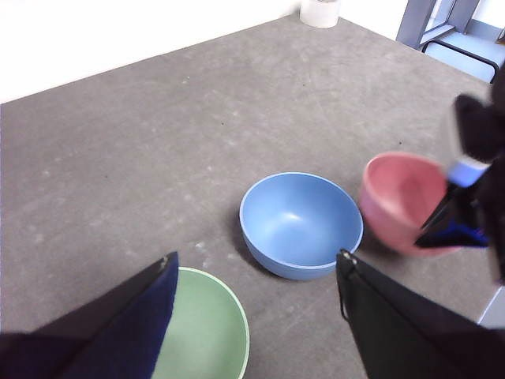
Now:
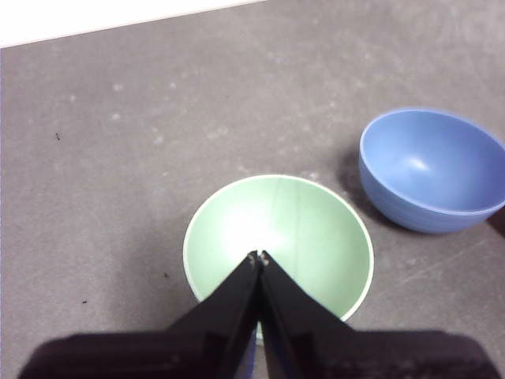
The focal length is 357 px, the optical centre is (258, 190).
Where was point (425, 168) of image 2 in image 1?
[292, 219]
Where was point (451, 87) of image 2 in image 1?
[307, 134]
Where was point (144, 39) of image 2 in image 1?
[8, 123]
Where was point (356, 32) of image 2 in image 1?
[222, 90]
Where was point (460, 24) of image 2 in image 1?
[309, 70]
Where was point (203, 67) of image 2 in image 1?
[77, 147]
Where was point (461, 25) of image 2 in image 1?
[311, 72]
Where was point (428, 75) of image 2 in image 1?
[288, 125]
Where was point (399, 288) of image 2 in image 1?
[283, 337]
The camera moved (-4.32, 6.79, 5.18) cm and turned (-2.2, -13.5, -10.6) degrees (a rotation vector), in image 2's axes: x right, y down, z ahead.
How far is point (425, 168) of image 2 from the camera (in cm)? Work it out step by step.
Same point in image 1: (292, 219)
Lens distortion: small
Without the rotation = (292, 219) rotated by (2.2, 13.5, 10.6) degrees = (375, 220)
Parallax in y = 220 − 168 = 52 px
Pixels from centre = 220 − 190 = 30 px
Depth = (focal length × move down − pixels from centre × move ahead) ÷ parallax = (357 × 6.79 − 30 × 5.18) ÷ 52 = (2424.03 − 155.4) ÷ 52 = 2268.63 ÷ 52 = 43.6 cm
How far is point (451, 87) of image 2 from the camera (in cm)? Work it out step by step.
Same point in image 1: (307, 134)
Lens distortion: small
Without the rotation = (307, 134) rotated by (2.2, 13.5, 10.6) degrees = (409, 135)
Parallax in y = 135 − 87 = 48 px
Pixels from centre = 135 − 190 = -55 px
Depth = (focal length × move down − pixels from centre × move ahead) ÷ parallax = (357 × 6.79 − (-55) × 5.18) ÷ 48 = (2424.03 − (-284.9)) ÷ 48 = 2708.93 ÷ 48 = 56.4 cm
